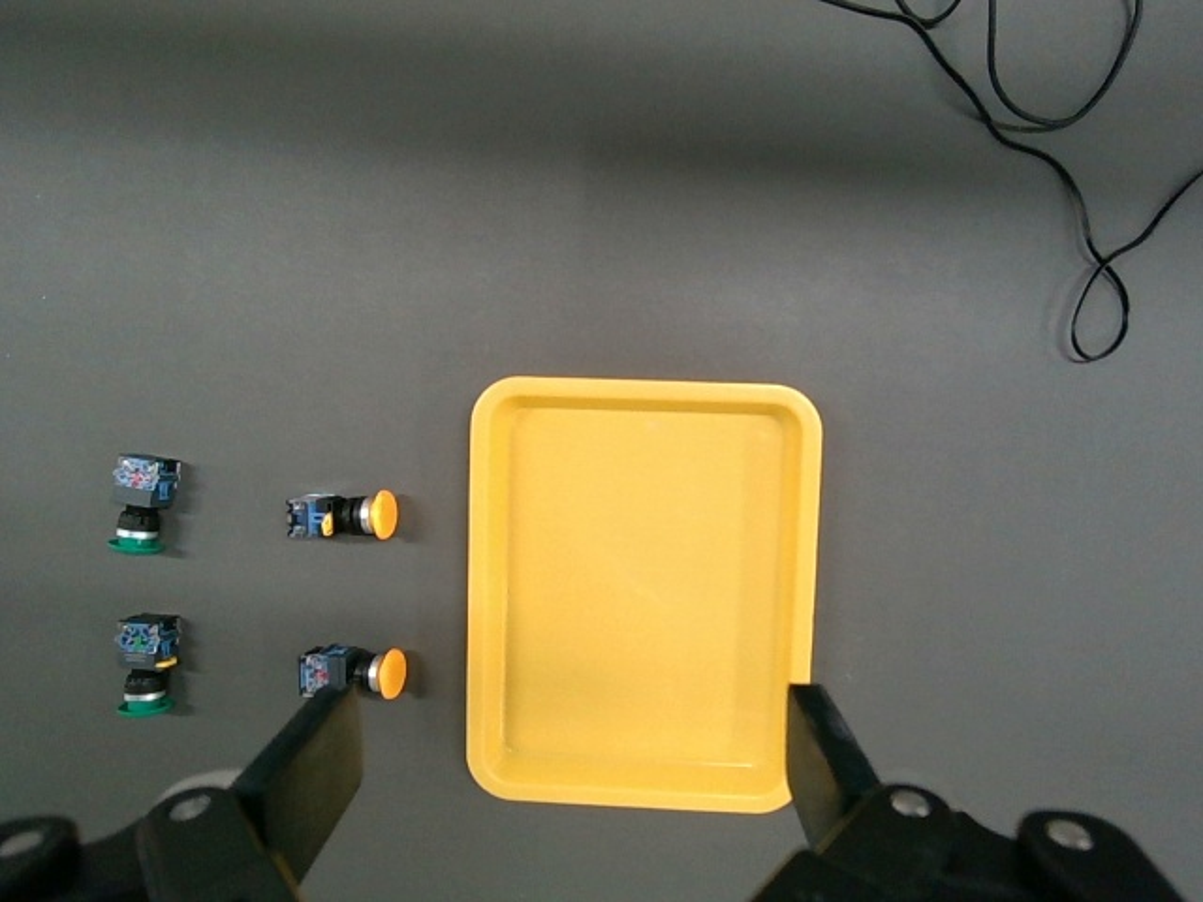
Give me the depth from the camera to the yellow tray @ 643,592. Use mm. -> approx. 585 mm
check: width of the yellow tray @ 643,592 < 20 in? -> yes
